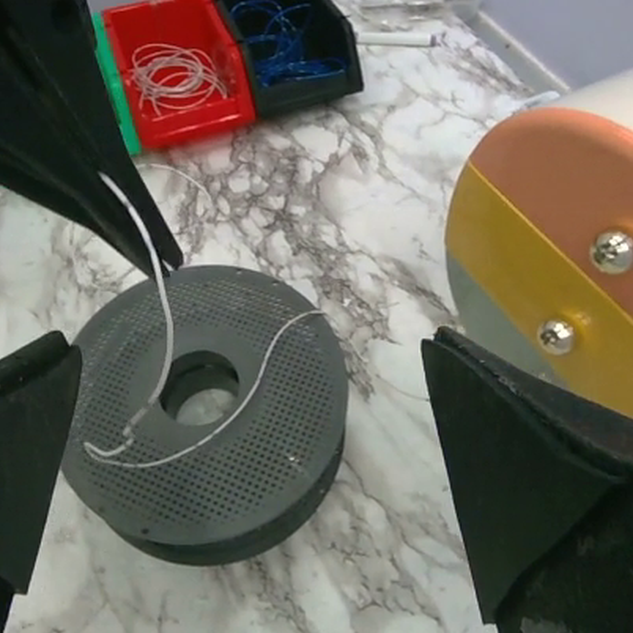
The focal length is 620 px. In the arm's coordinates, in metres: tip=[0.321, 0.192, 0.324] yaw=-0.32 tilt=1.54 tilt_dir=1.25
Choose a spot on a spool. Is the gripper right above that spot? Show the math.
Spool: pixel (216, 506)
Spot straight below the gripper: (287, 594)
Gap right in the picture ≈ -0.039 m
Gap up in the picture ≈ 0.036 m
Picture right, in the arm's axes = (cos(yaw), sin(yaw)) = (cos(-0.32), sin(-0.32)) = (0.949, -0.315)
Picture up, in the arm's axes = (-sin(yaw), cos(yaw)) = (0.315, 0.949)
Move = gap right × picture right + gap up × picture up = -0.039 × (0.949, -0.315) + 0.036 × (0.315, 0.949) = (-0.026, 0.046) m
New position = tip + move = (0.321, 0.192) + (-0.026, 0.046) = (0.295, 0.238) m
Distance to move = √((-0.026)² + 0.046²) = 0.053 m
Lined up (within 0.02 m)? 0.053 ≥ 0.02, so no
